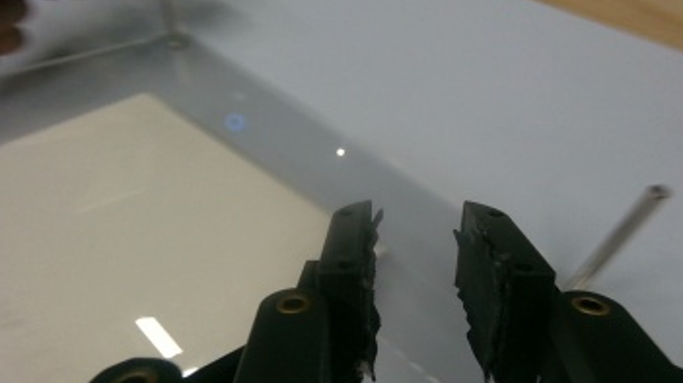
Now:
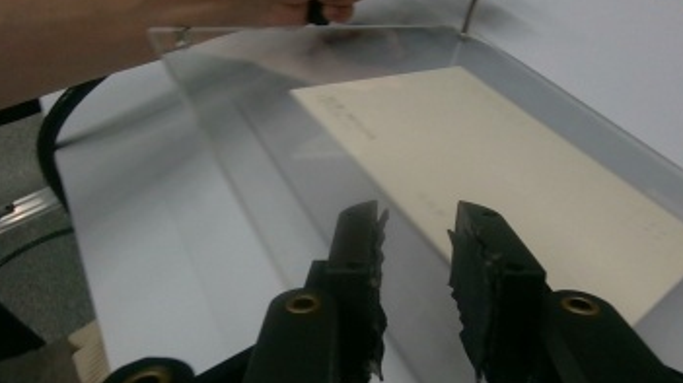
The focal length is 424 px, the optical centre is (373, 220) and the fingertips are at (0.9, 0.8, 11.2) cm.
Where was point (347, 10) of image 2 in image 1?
[7, 40]
